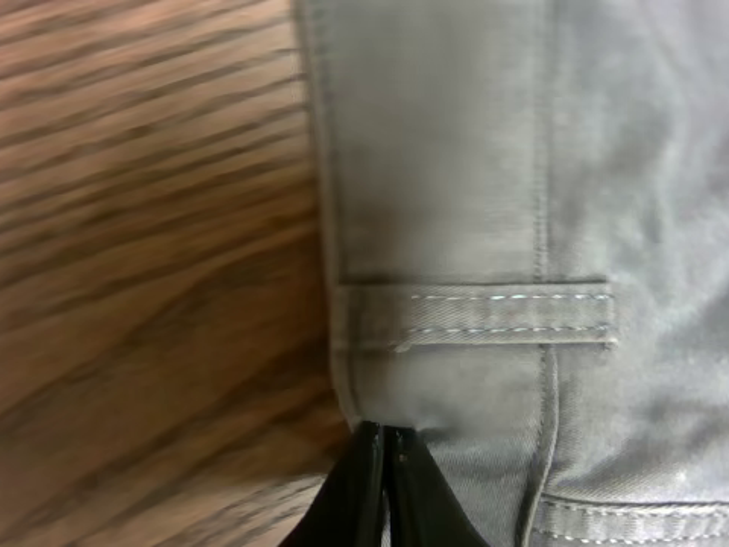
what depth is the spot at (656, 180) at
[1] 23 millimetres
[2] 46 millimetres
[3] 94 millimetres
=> 3
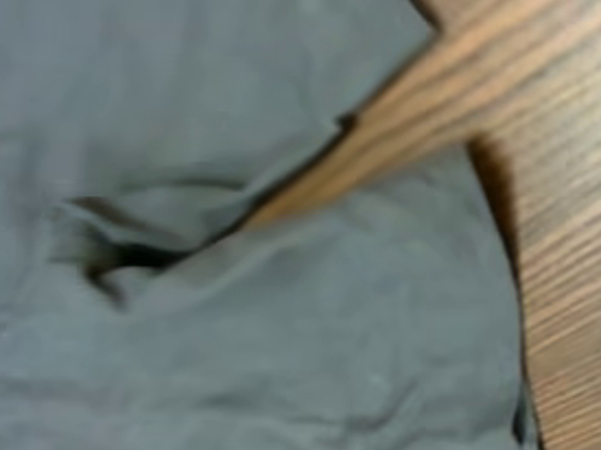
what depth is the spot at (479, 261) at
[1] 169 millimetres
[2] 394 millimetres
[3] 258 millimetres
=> 3
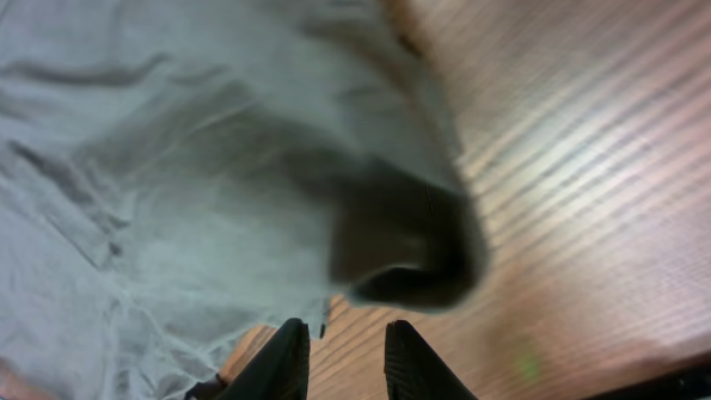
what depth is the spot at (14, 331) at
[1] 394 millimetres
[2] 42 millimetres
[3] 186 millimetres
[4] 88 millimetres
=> 1
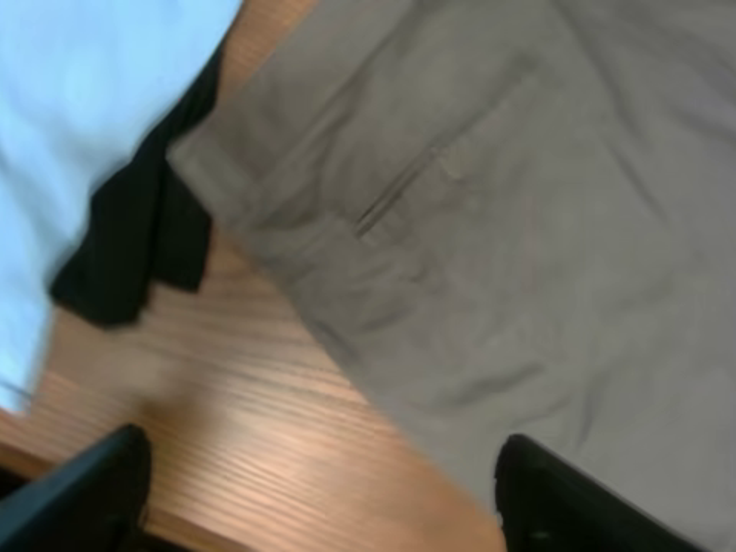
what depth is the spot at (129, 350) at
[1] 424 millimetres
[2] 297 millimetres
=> 2
